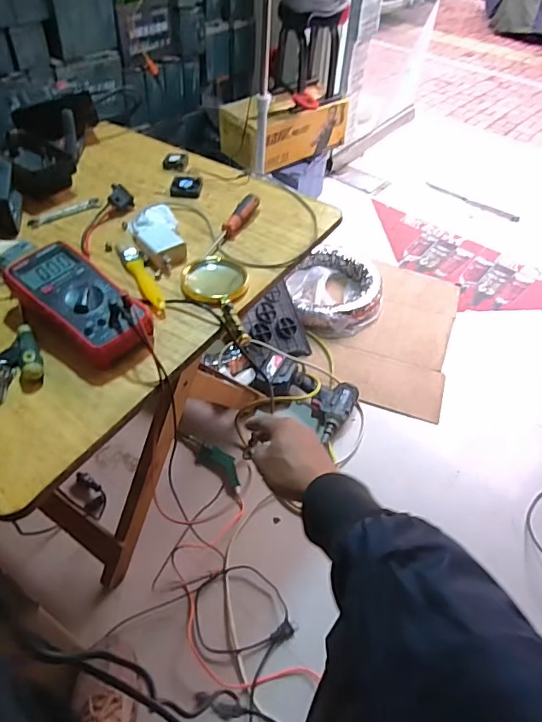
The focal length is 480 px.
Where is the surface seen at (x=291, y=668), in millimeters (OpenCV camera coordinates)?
(35, 528, 811)

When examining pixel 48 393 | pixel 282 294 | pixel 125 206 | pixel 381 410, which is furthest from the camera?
pixel 282 294

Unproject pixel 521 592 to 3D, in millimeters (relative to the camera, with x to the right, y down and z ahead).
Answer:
(487, 451, 930)

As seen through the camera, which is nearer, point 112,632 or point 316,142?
point 112,632

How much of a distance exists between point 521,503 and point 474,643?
0.899 meters

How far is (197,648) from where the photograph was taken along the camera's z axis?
2.715 ft

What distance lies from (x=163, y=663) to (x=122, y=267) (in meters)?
0.663

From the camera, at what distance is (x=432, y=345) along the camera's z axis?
135.6 cm

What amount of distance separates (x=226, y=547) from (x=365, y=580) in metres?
0.668

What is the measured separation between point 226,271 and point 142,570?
1.959 feet

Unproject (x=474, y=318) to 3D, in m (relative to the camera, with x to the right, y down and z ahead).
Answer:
(0.614, -0.128, 1.458)

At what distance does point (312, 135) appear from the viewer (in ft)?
5.328

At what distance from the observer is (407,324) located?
139.5 centimetres

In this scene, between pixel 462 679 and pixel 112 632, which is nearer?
pixel 462 679

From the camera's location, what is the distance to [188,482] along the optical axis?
3.577 ft

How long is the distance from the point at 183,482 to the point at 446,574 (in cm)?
84.1

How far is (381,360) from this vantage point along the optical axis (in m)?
1.301

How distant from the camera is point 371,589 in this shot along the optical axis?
1.106 feet

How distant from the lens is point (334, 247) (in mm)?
1537

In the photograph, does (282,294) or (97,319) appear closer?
(97,319)

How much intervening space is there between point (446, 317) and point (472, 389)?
250 millimetres

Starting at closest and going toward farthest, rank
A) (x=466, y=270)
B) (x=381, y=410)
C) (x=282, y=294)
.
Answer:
(x=381, y=410)
(x=282, y=294)
(x=466, y=270)

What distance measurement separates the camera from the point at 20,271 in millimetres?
578
